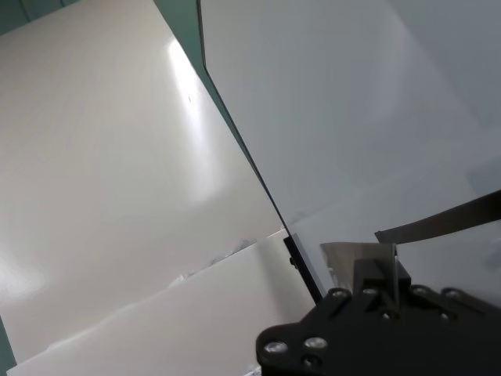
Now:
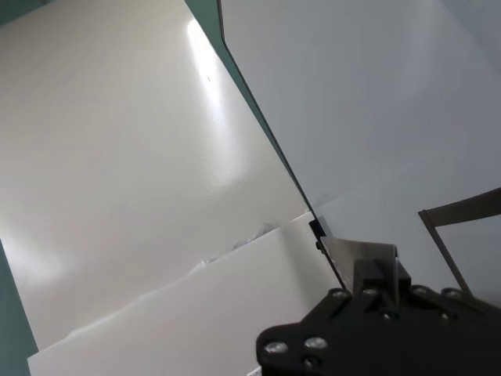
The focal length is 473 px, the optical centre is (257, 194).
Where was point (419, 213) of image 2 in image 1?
[376, 234]
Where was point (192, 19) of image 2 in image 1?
[173, 39]
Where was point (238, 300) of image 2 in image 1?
[215, 313]
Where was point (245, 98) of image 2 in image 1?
[224, 118]
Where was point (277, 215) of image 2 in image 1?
[254, 231]
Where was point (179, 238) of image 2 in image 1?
[158, 253]
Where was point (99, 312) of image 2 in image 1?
[77, 325]
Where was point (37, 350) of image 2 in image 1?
[15, 364]
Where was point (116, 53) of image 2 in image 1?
[98, 72]
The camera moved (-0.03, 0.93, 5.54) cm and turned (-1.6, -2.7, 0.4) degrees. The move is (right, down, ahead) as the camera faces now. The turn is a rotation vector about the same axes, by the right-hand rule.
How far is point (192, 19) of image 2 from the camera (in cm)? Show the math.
Same point in image 1: (173, 39)
Lens distortion: small
With the camera's turn undone = (173, 39) rotated by (1.6, 2.7, -0.4) degrees = (194, 26)
Disparity in y = 26 − 19 = 7 px, too small to triangulate
Depth by eye ≈ 165.2 cm
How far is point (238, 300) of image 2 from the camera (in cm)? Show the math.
Same point in image 1: (215, 313)
Lens distortion: small
With the camera's turn undone = (215, 313) rotated by (1.6, 2.7, -0.4) degrees = (238, 299)
Disparity in y = 299 − 300 = -1 px, too small to triangulate
Depth by eye ≈ 115.3 cm
